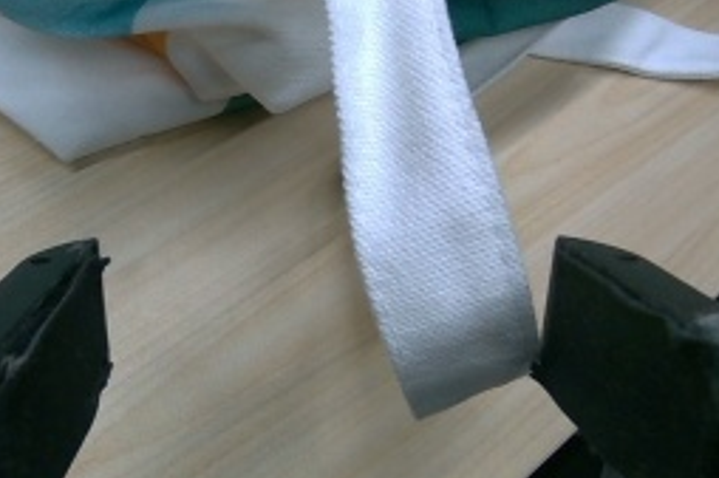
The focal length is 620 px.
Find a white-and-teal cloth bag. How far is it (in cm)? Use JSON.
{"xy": [134, 9], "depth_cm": 13.5}
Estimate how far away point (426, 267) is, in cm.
9.9
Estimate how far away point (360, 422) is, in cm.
16.3
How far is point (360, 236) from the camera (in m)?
0.101
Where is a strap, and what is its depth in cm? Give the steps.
Pixel: (434, 236)
Endpoints: (343, 158), (478, 123)
Apparent size = √((478 − 343)² + (158 − 123)²) = 139 px
Actual size ≈ 2.2 cm
Distance from the camera = focal length × actual size ÷ apparent size = 620 × 2.2 ÷ 139 = 9.8 cm
